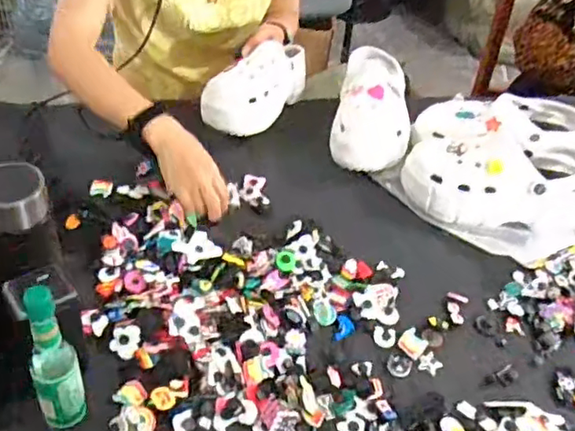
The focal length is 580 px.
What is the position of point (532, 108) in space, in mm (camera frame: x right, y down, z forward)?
(379, -167, 931)

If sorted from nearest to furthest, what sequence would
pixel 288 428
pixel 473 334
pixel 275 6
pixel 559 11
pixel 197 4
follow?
pixel 288 428 → pixel 473 334 → pixel 197 4 → pixel 275 6 → pixel 559 11

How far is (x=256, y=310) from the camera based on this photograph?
660 mm

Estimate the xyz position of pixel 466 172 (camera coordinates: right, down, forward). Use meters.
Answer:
(0.240, -0.058, 0.798)

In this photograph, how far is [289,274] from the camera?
721 mm

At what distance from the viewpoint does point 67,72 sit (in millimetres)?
779

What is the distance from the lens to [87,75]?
2.565 ft

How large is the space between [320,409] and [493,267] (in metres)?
0.312

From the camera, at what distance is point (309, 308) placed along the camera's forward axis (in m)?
0.679

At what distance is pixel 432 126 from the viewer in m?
0.902

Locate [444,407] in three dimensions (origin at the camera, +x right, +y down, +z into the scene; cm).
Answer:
(16.4, 20.1, 62.3)

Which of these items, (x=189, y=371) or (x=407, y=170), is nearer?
(x=189, y=371)

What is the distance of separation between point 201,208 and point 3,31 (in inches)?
76.15

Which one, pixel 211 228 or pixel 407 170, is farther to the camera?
pixel 407 170

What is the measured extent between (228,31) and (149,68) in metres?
0.170

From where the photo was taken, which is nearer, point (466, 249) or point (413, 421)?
point (413, 421)

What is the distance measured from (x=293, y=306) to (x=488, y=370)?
0.230 m

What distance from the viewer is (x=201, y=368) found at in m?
0.599

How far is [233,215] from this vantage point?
0.796 meters

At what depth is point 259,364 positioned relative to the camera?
0.615m

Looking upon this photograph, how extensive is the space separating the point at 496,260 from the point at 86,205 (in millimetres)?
537

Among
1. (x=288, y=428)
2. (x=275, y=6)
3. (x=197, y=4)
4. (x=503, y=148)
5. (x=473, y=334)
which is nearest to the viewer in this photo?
(x=288, y=428)

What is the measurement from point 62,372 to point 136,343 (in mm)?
130
